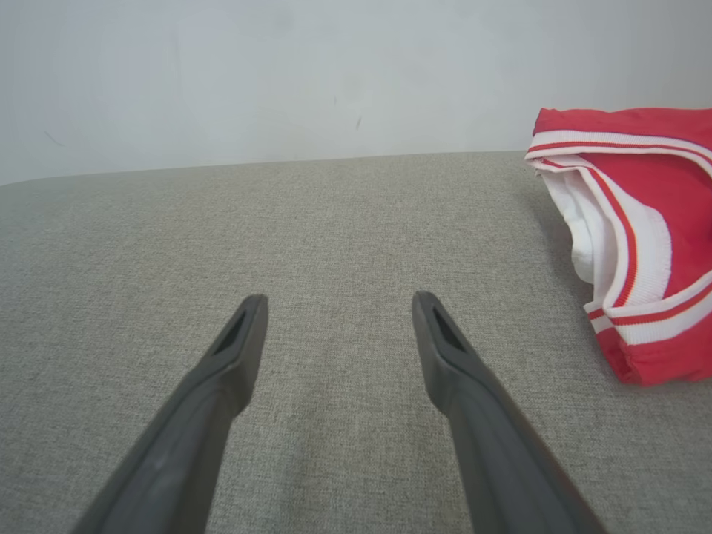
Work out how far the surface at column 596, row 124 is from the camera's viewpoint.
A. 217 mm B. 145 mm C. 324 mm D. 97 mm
A
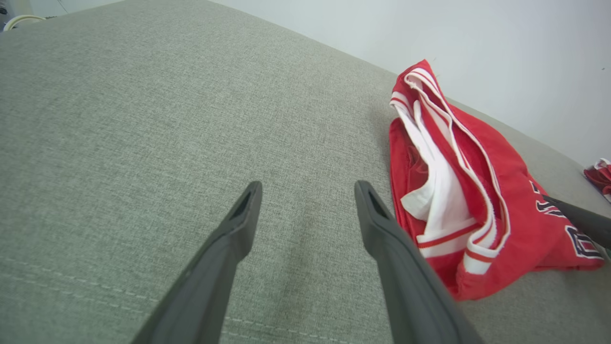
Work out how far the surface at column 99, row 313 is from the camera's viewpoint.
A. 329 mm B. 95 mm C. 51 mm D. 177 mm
B
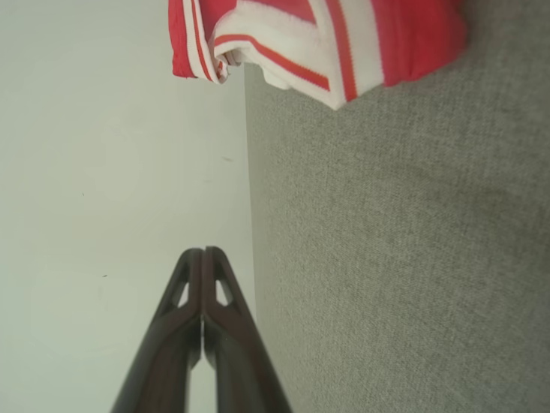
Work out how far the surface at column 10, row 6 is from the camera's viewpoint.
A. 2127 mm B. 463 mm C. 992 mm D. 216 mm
B
